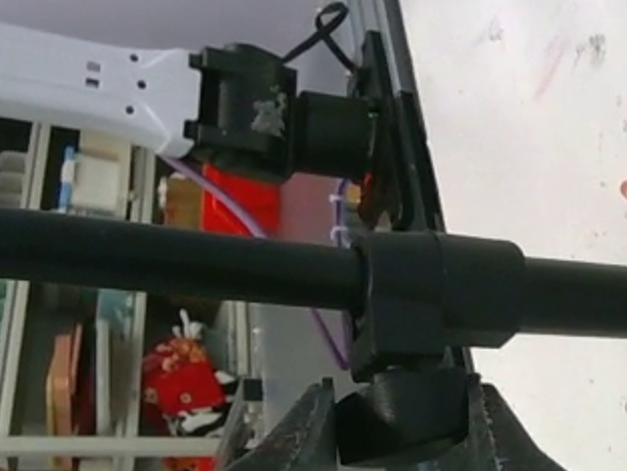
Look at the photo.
(1) how far away is the surface at x=533, y=107 from the camera in this shot
[millimetres] Format: JSON
Solution: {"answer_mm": 389}
(2) Depth estimate for the surface at x=615, y=9, please. [millimetres] Format: JSON
Solution: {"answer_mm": 327}
(3) Please identify which of the surface at x=553, y=197 and the surface at x=129, y=463 is nearest the camera. Format: JSON
Solution: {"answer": "surface at x=553, y=197"}
(4) How far does the camera sit from the surface at x=193, y=431 in millimetres? Format: JSON
Solution: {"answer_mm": 2336}
(5) Is the surface at x=613, y=51 nearer the camera than the surface at x=45, y=107 is? Format: JSON
Solution: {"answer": true}
